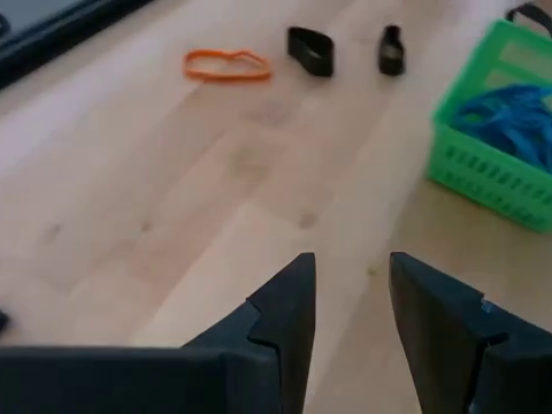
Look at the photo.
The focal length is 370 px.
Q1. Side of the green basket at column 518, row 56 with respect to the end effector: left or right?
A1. My answer: right.

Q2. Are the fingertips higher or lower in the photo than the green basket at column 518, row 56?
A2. The fingertips are lower in the photo.

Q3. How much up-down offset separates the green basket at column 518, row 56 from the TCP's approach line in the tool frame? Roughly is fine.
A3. A correction of 0.07 m up.

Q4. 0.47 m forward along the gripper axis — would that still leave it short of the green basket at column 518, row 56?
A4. no

